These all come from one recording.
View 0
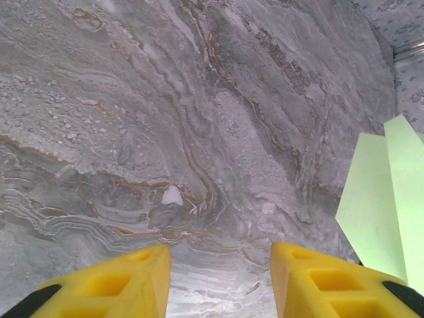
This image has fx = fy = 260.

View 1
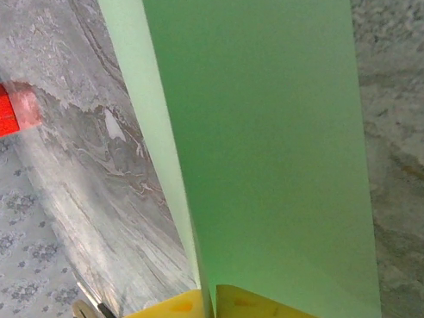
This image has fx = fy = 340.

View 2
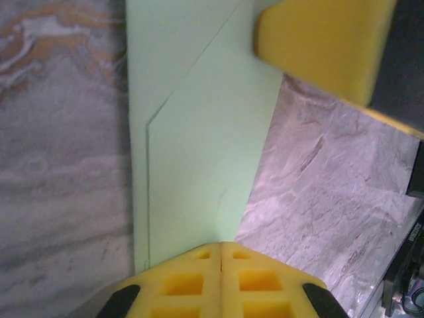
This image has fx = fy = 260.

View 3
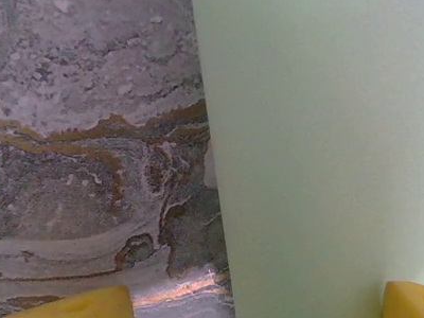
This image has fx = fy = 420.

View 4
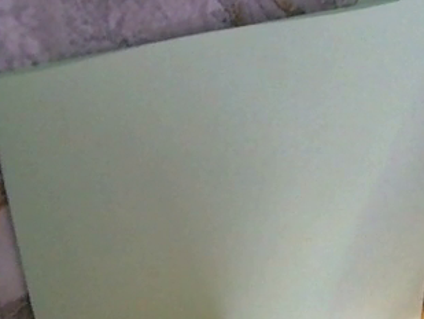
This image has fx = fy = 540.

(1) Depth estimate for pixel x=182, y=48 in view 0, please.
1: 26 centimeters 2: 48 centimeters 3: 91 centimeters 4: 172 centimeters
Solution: 1: 26 centimeters
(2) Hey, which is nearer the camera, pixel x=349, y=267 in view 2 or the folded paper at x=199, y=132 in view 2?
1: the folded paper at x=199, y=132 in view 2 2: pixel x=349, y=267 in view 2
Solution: 1: the folded paper at x=199, y=132 in view 2
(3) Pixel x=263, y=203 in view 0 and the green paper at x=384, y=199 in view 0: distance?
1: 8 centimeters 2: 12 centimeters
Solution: 2: 12 centimeters
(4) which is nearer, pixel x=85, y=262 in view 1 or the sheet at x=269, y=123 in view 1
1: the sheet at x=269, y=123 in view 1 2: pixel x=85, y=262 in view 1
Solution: 1: the sheet at x=269, y=123 in view 1
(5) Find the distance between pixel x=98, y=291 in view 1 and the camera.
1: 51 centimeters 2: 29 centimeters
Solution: 1: 51 centimeters
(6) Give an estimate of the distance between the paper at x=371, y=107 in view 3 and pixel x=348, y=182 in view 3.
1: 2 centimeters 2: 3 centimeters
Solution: 1: 2 centimeters
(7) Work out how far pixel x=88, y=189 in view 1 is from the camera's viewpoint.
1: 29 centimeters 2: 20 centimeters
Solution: 1: 29 centimeters
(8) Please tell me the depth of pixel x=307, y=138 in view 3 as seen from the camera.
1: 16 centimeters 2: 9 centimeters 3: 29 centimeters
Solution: 2: 9 centimeters
